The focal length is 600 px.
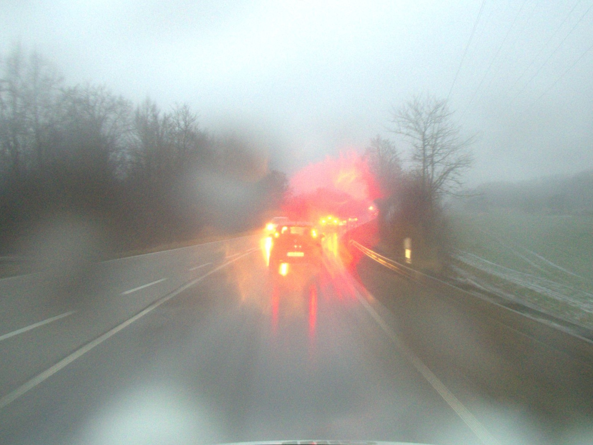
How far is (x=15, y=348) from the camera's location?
7106mm

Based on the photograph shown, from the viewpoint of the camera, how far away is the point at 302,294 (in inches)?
678

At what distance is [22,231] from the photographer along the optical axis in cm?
2330

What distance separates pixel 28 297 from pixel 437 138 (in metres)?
21.3

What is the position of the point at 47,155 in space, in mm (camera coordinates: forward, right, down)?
(39904, -16578, -4244)

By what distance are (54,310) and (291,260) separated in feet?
27.4

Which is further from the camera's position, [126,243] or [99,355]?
[126,243]

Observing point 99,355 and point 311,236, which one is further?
point 311,236

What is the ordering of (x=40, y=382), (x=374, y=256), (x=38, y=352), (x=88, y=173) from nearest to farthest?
1. (x=40, y=382)
2. (x=38, y=352)
3. (x=374, y=256)
4. (x=88, y=173)

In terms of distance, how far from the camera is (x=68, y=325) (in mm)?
8623

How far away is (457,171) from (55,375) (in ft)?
81.1

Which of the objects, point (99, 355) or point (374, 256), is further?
point (374, 256)

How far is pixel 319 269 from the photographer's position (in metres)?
17.3

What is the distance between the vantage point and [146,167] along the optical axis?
158 feet

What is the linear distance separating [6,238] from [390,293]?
16981mm

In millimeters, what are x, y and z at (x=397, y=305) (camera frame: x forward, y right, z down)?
(10949, 1847, 1439)

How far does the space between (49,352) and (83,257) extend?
15.3 m

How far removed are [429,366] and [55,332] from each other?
16.5ft

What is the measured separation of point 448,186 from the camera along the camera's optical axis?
28890 millimetres

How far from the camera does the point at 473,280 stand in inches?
366

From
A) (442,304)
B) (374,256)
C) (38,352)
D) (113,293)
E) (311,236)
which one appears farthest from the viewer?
(311,236)

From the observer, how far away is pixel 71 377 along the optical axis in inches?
233

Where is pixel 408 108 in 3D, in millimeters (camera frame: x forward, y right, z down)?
(30399, 5719, -5533)
